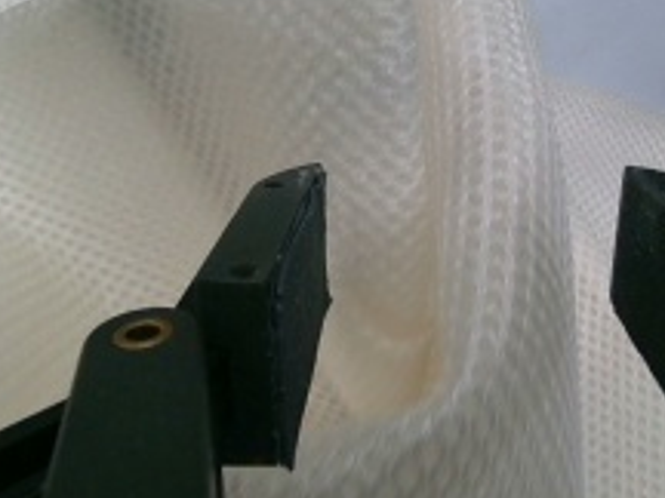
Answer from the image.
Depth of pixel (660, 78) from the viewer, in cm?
29.0 centimeters
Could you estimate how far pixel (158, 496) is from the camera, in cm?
5.5 centimeters
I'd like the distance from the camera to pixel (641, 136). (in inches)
10.7 inches
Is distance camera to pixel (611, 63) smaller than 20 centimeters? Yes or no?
no
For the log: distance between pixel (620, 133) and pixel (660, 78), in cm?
4.6 centimeters
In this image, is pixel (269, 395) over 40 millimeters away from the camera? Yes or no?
yes
